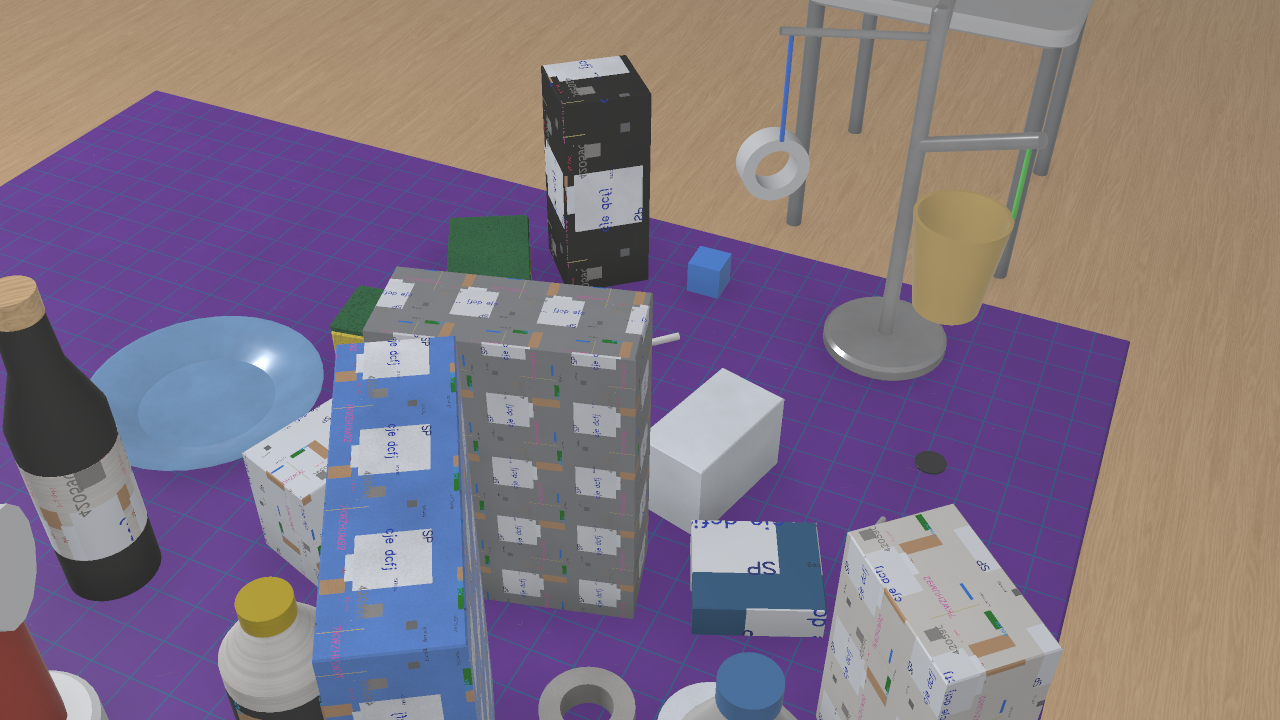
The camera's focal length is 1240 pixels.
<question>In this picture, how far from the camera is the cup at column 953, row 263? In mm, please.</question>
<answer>862 millimeters.</answer>
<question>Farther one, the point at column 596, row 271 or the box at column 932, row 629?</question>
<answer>The point at column 596, row 271.</answer>
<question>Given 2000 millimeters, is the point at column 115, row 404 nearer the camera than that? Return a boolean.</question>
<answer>True</answer>
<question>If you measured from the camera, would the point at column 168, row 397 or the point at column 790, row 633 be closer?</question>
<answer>The point at column 790, row 633.</answer>
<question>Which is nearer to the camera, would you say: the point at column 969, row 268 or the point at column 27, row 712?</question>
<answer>The point at column 27, row 712.</answer>
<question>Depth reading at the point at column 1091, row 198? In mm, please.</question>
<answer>2373 millimeters.</answer>
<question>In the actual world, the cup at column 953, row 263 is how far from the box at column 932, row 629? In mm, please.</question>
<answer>338 millimeters.</answer>
